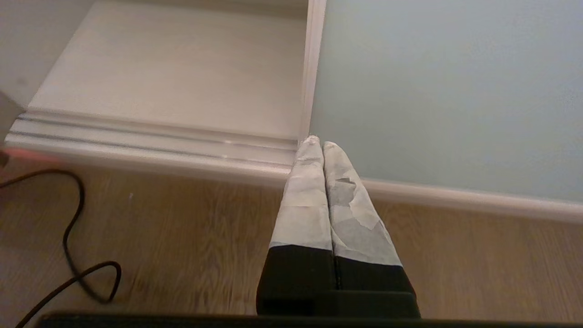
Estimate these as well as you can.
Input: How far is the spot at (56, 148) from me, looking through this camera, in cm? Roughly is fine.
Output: Somewhere near 72 cm.
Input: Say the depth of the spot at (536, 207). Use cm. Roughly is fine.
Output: Roughly 72 cm from the viewpoint.
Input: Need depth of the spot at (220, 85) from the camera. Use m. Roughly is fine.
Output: Around 0.80 m.
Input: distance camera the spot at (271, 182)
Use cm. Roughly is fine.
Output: It's about 75 cm away.
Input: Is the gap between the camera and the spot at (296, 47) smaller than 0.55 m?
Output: No.
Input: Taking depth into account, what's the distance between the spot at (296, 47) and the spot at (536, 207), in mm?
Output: About 765 mm apart.
